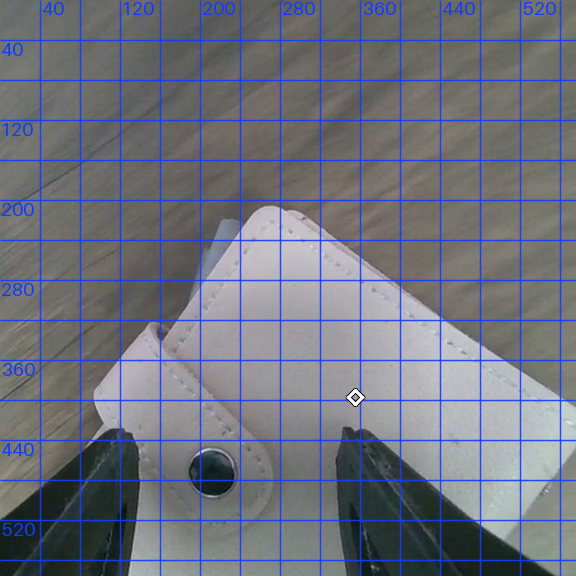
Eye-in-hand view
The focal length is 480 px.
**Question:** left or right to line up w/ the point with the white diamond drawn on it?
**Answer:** Right

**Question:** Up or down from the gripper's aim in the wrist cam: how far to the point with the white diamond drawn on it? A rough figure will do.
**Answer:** Up by 12 millimetres

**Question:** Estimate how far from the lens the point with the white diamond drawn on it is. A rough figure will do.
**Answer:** 94 millimetres

